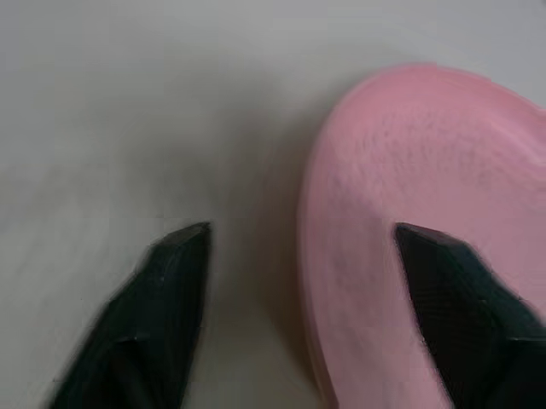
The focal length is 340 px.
* **depth reading for the spot at (221, 269):** 0.10 meters
* **the spot at (245, 233) observed depth:** 0.11 meters
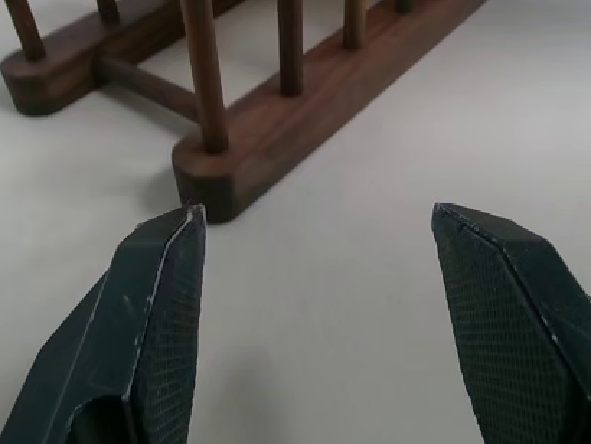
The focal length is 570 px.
* **depth reading for the spot at (359, 163):** 0.20 meters
* **the spot at (363, 157) observed depth:** 0.20 meters
